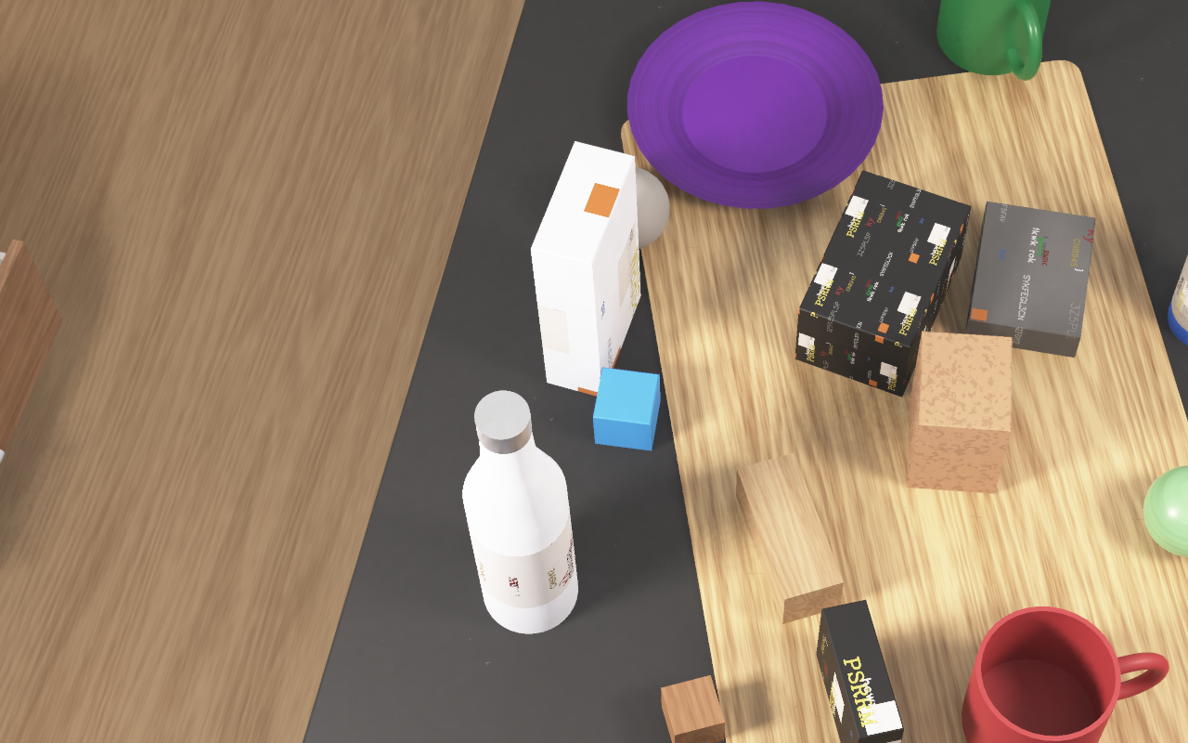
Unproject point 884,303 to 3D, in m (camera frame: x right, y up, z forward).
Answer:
(0.185, 0.043, 1.394)

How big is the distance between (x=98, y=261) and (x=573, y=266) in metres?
1.369

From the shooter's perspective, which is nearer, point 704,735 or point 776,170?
point 704,735

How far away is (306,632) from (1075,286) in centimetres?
112.3

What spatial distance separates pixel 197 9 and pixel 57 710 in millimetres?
924

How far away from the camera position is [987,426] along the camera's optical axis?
132.4 cm

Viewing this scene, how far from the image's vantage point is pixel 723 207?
1.513 m

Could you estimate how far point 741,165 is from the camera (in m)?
1.525

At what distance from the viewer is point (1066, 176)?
59.61 inches

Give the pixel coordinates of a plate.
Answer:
(755, 105)

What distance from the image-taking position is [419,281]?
252.5 cm

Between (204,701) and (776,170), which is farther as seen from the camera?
(204,701)

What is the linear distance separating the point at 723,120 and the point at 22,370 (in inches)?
38.73

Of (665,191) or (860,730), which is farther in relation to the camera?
(665,191)

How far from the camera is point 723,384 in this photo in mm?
1445

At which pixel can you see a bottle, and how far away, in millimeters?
(519, 521), 1236 millimeters

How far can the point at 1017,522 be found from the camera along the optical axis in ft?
4.551

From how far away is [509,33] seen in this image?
269.7 centimetres

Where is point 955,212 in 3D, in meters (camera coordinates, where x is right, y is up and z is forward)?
(0.235, 0.103, 1.426)
